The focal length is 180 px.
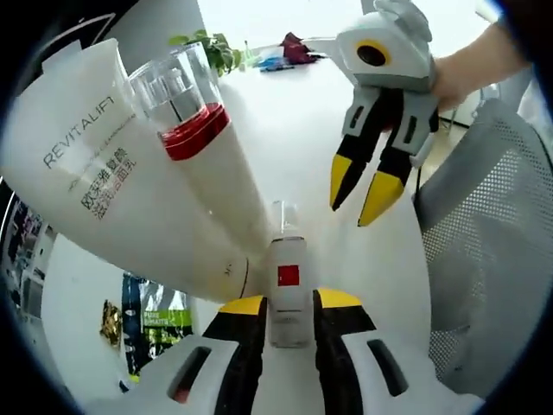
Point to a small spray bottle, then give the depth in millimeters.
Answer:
(288, 290), 113 millimeters

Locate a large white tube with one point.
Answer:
(112,165)

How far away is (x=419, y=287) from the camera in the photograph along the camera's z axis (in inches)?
4.63

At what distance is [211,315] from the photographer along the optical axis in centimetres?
13.8

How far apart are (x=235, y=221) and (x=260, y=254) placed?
51mm

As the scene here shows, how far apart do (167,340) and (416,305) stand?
236mm

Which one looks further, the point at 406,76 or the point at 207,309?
the point at 207,309

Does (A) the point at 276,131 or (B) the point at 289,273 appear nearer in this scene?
(B) the point at 289,273

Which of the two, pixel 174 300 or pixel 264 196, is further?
pixel 264 196

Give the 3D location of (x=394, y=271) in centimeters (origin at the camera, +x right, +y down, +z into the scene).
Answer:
(10.2, 5.7, 13.4)

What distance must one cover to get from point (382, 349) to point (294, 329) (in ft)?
0.20

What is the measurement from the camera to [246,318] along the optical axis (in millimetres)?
78

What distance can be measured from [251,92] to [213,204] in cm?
56.5

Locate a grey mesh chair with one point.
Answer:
(484, 251)

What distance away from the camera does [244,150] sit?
0.925ft

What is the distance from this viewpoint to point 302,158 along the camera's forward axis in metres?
0.24

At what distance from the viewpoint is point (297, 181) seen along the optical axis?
219 mm

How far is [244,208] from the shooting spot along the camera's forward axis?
4.48 inches

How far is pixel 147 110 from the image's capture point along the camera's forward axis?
0.166 ft

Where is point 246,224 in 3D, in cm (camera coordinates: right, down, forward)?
(-2.3, 1.1, 12.2)
